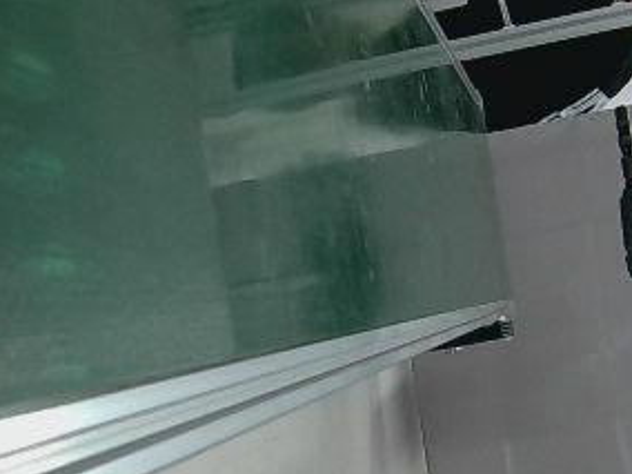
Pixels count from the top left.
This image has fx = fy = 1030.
Need the farther of pixel x=79, y=30 and pixel x=179, y=305 from the camera. pixel x=179, y=305
Does the camera see pixel x=79, y=415 from a shorter distance than pixel x=250, y=310? Yes
How much is the distance from pixel x=79, y=415 to pixel x=179, y=305? (Unit: inches) Leave out the unit. 2.2
Pixel x=265, y=83 or pixel x=575, y=237, which one's closer? pixel x=265, y=83
What depth does the camera see pixel x=570, y=283 at? (Unit: inches) Leave out the unit. 63.4
Kindly provide the distance between pixel x=265, y=83 and pixel x=575, y=237. (Unit: inches) Leave out the unit. 52.8
